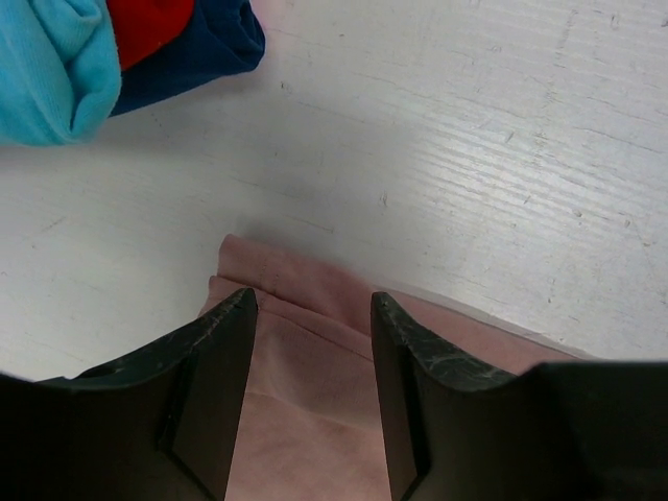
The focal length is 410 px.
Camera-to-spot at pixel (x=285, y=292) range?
175mm

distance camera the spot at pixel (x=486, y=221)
172mm

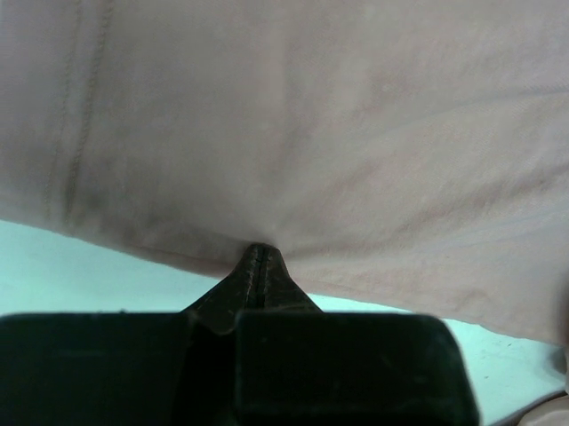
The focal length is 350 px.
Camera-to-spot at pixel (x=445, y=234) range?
153mm

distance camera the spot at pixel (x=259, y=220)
142mm

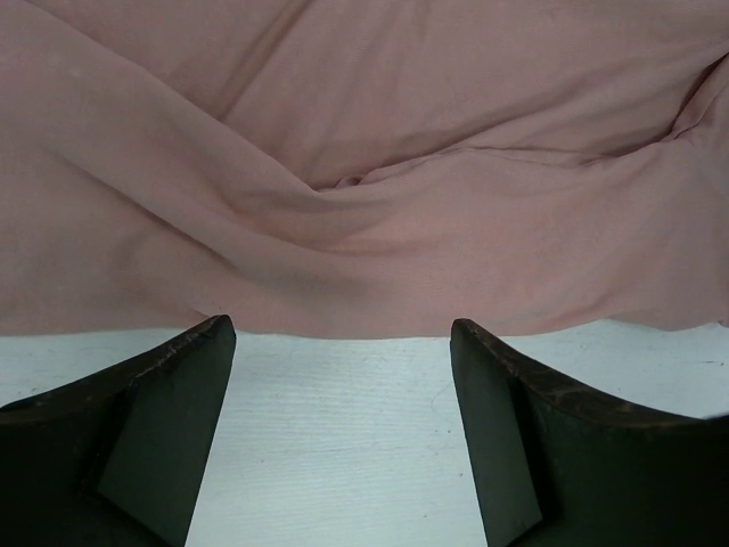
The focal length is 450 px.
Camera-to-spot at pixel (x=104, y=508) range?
76mm

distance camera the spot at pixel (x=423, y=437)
276mm

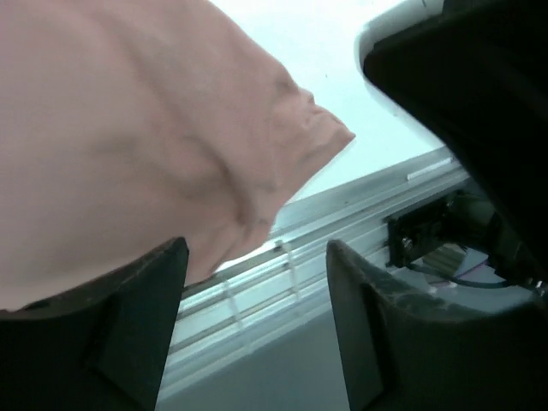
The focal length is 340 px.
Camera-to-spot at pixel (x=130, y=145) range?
187mm

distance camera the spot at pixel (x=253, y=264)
307mm

